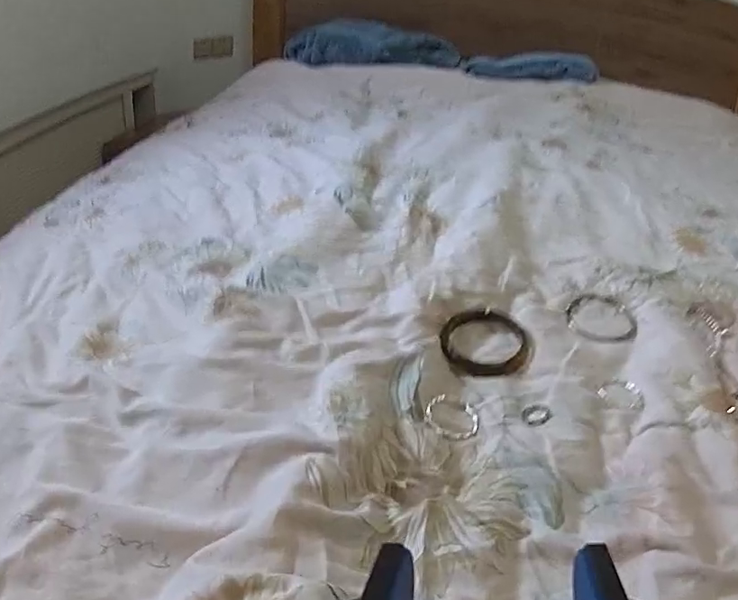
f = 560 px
- Which has the lower depth value, the surface at x=509, y=403 or the surface at x=324, y=147?
- the surface at x=509, y=403
- Who's closer to the camera, the surface at x=347, y=29 or the surface at x=486, y=493?
- the surface at x=486, y=493
- What is the true 3D distance from the surface at x=606, y=398 to the surface at x=110, y=312?
- 0.479 metres
- Which one's further back, the surface at x=606, y=398 or the surface at x=729, y=159?
- the surface at x=729, y=159
- How far into the scene is the surface at x=110, y=312, counting from the camera?
- 0.531 metres
- Estimate how far the surface at x=486, y=493 lies from the surface at x=729, y=159 in the physical scene.
- 1.289 metres
